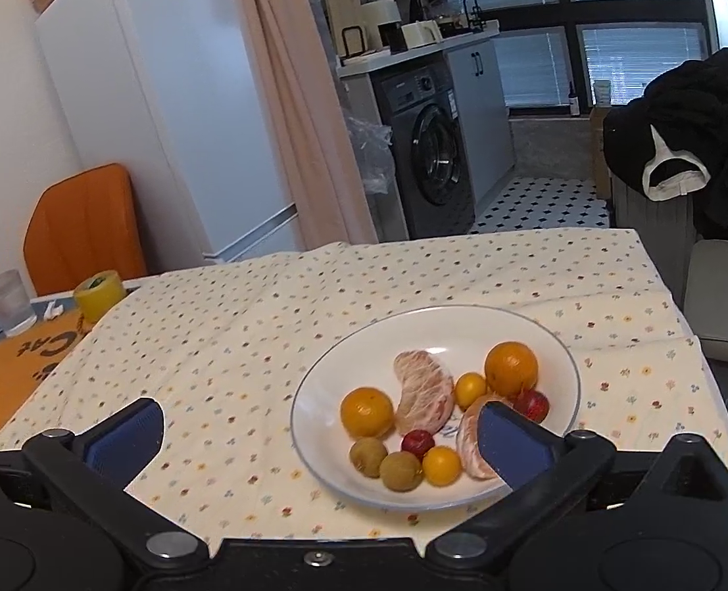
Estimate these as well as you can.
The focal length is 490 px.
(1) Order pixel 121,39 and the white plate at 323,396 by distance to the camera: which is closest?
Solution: the white plate at 323,396
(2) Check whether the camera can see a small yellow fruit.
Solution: yes
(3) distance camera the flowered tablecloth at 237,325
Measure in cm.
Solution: roughly 54.3 centimeters
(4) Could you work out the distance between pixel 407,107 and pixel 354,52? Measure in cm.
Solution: roughly 29.4 centimeters
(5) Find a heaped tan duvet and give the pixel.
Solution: can't see any heaped tan duvet
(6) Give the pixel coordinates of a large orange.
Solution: 511,369
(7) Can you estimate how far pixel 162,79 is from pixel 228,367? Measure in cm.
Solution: roughly 85.1 centimeters
